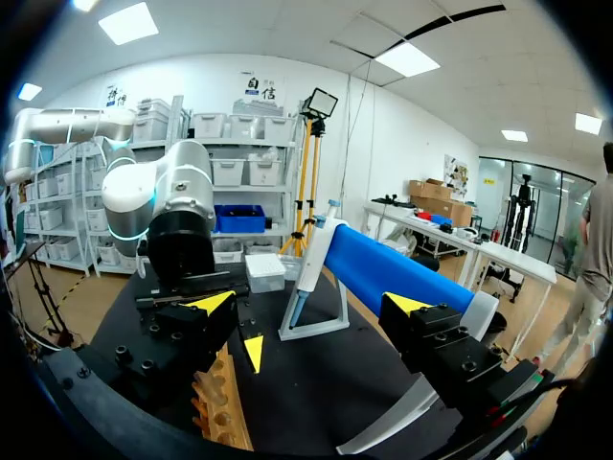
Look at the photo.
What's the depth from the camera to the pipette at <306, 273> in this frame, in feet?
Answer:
1.0 feet
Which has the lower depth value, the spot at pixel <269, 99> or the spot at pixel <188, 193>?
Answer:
The spot at pixel <188, 193>
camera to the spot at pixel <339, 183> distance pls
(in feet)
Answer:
8.6 feet
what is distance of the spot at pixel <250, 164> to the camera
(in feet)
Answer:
5.3 feet
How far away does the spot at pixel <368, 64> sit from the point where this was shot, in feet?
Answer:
6.2 feet
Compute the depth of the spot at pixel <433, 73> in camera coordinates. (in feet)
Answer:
5.5 feet
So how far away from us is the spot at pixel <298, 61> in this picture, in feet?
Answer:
6.5 feet
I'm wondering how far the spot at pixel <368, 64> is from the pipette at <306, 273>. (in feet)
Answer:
9.0 feet
